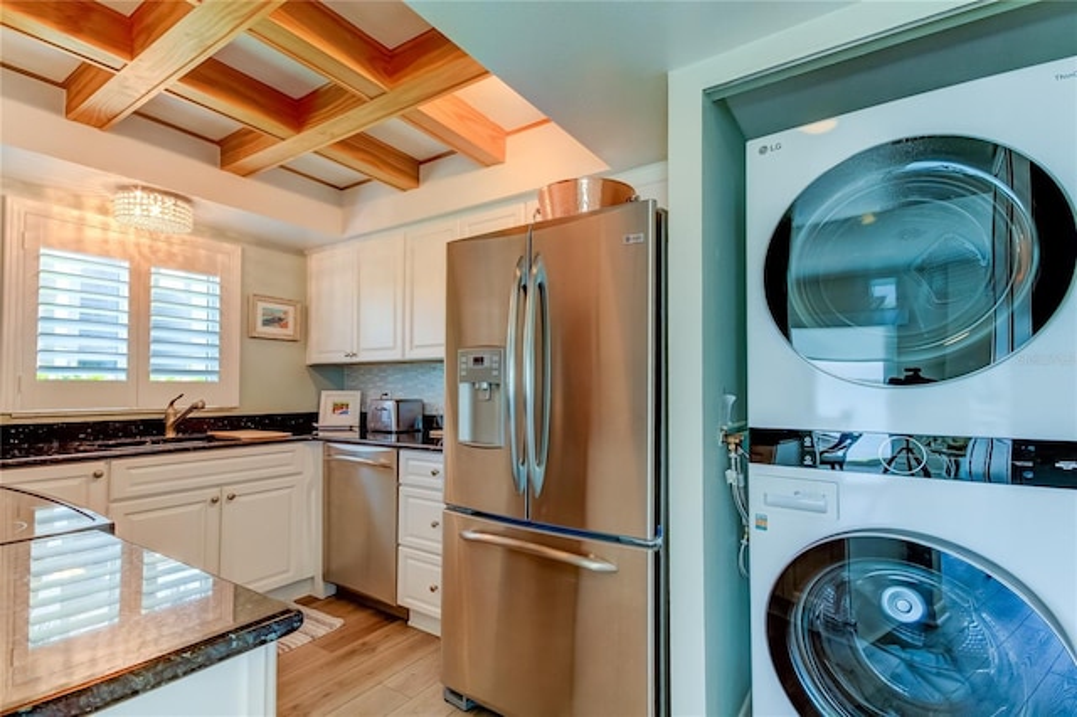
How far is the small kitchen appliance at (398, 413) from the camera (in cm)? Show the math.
Opposite edges: (366, 414), (423, 416)
Physical size ≈ 34.9 cm
Size in pixels = √((423 - 366)² + (416 - 414)²) = 57 px
Focal length ≈ 520 px
Depth = focal length × physical size / size in pixels = 520 × 34.9 / 57 = 318.4 cm
